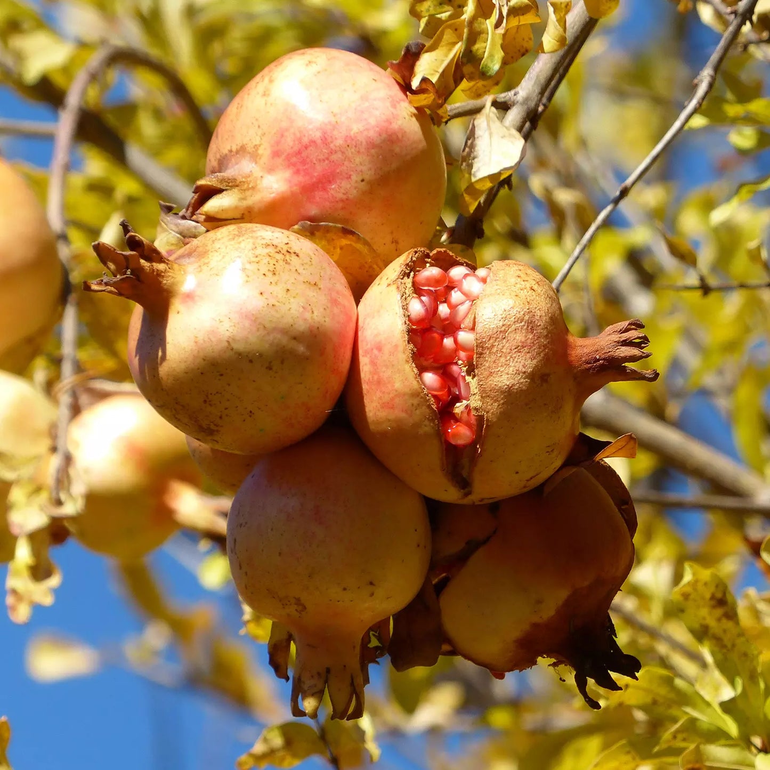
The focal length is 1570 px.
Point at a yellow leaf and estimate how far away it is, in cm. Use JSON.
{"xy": [488, 155], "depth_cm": 51.2}
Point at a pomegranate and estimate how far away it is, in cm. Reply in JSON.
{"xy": [476, 375], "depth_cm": 46.5}
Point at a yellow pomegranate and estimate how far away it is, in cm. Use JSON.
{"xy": [126, 477], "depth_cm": 67.7}
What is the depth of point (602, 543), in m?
0.494
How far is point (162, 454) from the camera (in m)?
0.686
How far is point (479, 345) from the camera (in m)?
0.464
